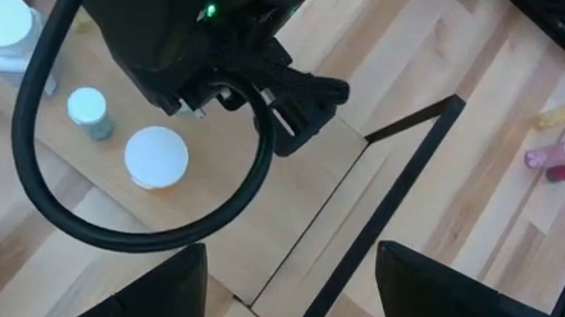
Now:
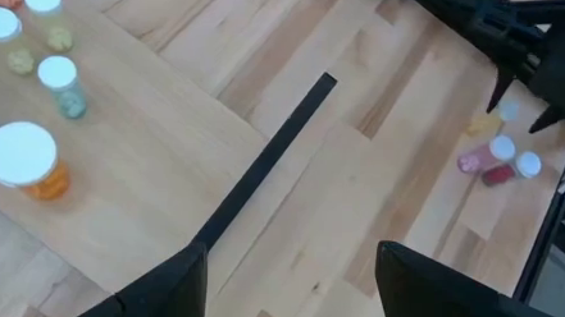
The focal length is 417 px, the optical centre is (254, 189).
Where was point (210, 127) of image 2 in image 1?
hidden
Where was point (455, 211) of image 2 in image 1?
[519, 205]
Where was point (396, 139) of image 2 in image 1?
[469, 133]
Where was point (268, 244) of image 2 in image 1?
[349, 233]
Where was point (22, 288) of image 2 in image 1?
[130, 269]
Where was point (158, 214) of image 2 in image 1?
[260, 207]
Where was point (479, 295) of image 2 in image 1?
on the gripper
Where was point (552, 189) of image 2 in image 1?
out of view
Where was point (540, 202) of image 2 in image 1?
out of view
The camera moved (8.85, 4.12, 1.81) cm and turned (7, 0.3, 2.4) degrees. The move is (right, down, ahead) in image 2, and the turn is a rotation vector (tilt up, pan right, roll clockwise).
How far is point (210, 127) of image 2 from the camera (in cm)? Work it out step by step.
Same point in image 1: hidden, so can't triangulate
Depth by eye ≈ 39.0 cm
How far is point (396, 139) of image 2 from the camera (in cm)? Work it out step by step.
Same point in image 1: (469, 133)
Lens distortion: small
With the camera's turn undone = (469, 133) rotated by (-7, -0.3, -2.4) degrees = (463, 176)
Shift in x = 463 − 396 = 67 px
Pixels from centre = 463 − 254 = 209 px
Depth = (focal length × move right − pixels from centre × move ahead) ÷ shift = (417 × 8.85 − 209 × 1.81) ÷ 67 = (3690.45 − 378.29) ÷ 67 = 3312.16 ÷ 67 = 49.4 cm
